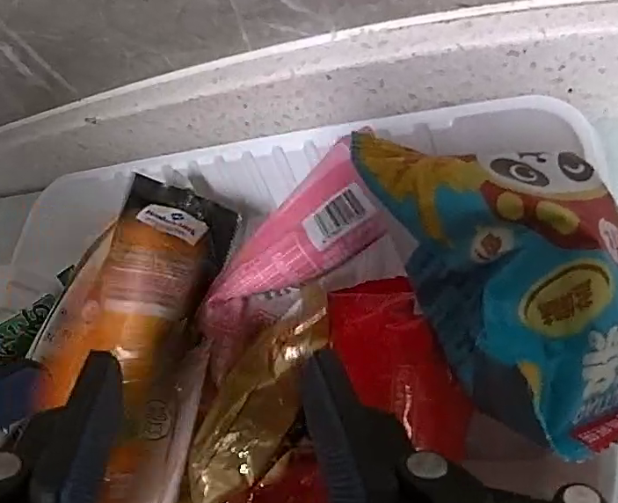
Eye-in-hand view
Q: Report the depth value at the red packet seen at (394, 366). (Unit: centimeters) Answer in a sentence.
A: From the look of it, the red packet seen at (394, 366) is 14.0cm from the camera.
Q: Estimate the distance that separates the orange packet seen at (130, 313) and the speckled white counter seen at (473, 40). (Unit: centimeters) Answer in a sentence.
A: The orange packet seen at (130, 313) and the speckled white counter seen at (473, 40) are 14.9cm apart.
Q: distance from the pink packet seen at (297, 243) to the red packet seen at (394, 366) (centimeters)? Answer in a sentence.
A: The pink packet seen at (297, 243) and the red packet seen at (394, 366) sit about 5.7cm from each other.
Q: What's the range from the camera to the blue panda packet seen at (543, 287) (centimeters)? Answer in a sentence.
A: The z-distance from the camera to the blue panda packet seen at (543, 287) is 10.9cm.
